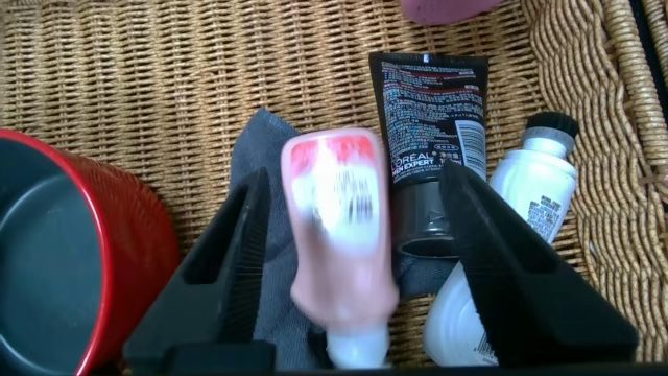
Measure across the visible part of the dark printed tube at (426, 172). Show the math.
Real size ≈ 10.9 cm
Edge pixels: (425, 255), (429, 54)
Size in pixels = √((429 − 425)² + (255 − 54)²) = 201 px
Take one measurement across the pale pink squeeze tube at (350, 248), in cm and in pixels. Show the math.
Real size ≈ 4.1 cm
Edge pixels: (298, 254), (389, 245)
Size in pixels = √((389 − 298)² + (254 − 245)²) = 91 px
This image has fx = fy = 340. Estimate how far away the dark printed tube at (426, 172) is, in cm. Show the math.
Distance = focal length × real size ÷ size in pixels = 340 × 10.9 ÷ 201 = 18.4 cm
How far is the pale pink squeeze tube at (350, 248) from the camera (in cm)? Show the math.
Distance = focal length × real size ÷ size in pixels = 340 × 4.1 ÷ 91 = 15.3 cm
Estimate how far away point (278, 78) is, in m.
0.228
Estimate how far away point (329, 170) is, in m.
0.147
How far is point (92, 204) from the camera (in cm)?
14.9
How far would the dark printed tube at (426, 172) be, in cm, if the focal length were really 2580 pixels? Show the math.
Distance = focal length × real size ÷ size in pixels = 2580 × 10.9 ÷ 201 = 139.9 cm
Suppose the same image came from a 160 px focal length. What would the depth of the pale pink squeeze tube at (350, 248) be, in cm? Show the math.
Distance = focal length × real size ÷ size in pixels = 160 × 4.1 ÷ 91 = 7.2 cm
